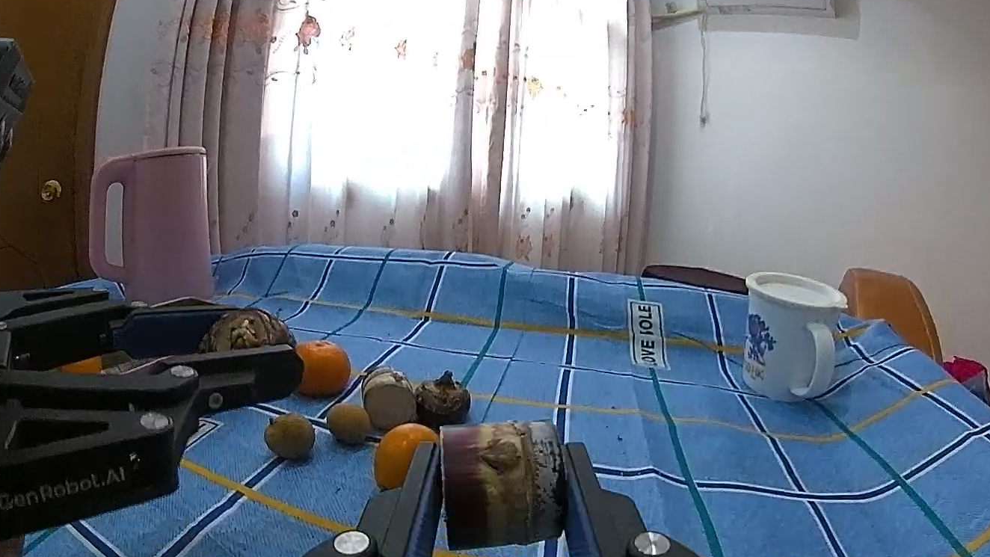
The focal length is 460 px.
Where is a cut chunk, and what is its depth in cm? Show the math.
Position in the image: (501, 484)
Edge pixels: (444, 488), (565, 479)
Size in the image = sqrt((565 - 444)^2 + (488 - 479)^2) = 121 px
Physical size ≈ 2.9 cm
Depth = focal length * physical size / size in the image = 460 * 2.9 / 121 = 11.0 cm
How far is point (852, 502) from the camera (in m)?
0.201
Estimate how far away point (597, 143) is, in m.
2.102
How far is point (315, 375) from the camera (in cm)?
30.5
